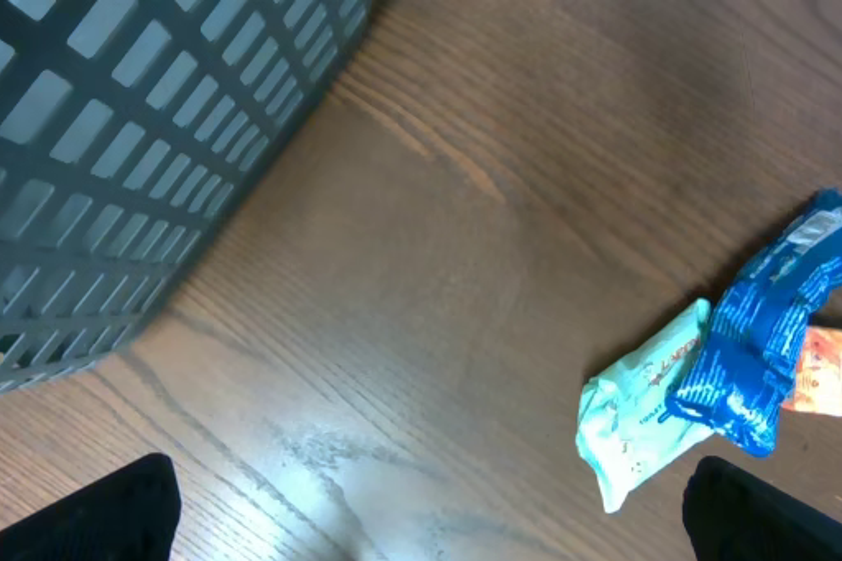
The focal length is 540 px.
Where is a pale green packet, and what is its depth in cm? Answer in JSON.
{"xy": [633, 436], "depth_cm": 32.5}
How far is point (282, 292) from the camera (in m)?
0.378
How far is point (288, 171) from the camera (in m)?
0.383
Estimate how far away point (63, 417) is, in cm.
38.2
